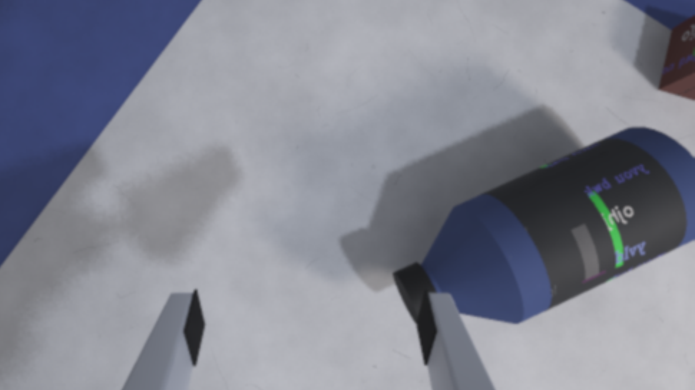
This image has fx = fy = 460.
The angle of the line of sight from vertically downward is 8°.
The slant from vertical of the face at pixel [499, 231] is 62°.
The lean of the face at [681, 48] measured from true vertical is 0°.
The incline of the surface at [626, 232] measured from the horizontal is 16°.
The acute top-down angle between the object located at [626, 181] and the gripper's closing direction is 25°.
